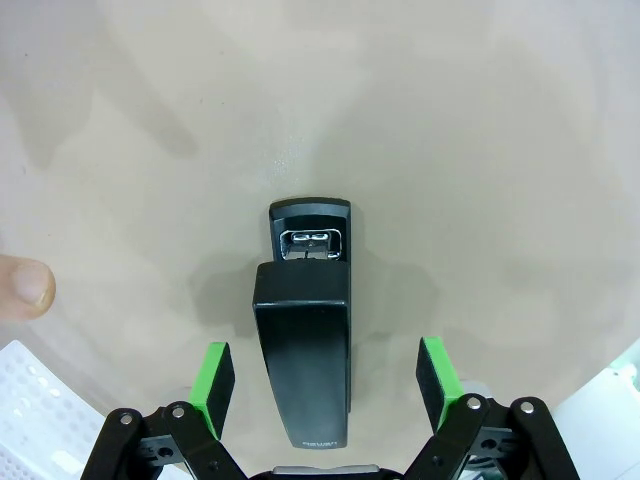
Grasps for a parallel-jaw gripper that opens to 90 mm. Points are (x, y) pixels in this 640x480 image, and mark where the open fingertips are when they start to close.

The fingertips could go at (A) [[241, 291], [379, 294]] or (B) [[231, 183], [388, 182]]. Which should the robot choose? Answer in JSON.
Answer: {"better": "A", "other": "misses"}

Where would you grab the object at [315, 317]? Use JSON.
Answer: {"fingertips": [[255, 353], [372, 351]]}

